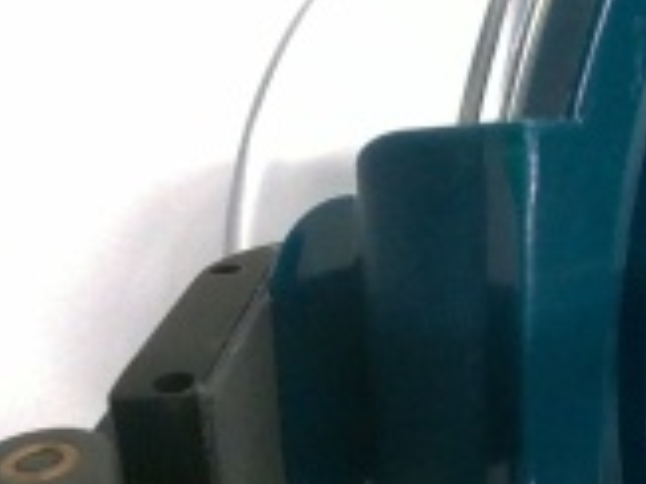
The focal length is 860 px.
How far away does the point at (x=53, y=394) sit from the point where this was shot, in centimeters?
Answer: 14.0 centimeters
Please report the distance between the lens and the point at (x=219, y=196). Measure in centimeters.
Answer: 17.3 centimeters
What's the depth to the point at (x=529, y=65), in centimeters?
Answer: 9.1 centimeters
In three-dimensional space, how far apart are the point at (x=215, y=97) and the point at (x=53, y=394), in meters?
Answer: 0.071 meters
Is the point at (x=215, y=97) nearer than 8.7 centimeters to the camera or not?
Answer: nope
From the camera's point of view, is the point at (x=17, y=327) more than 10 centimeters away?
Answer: yep
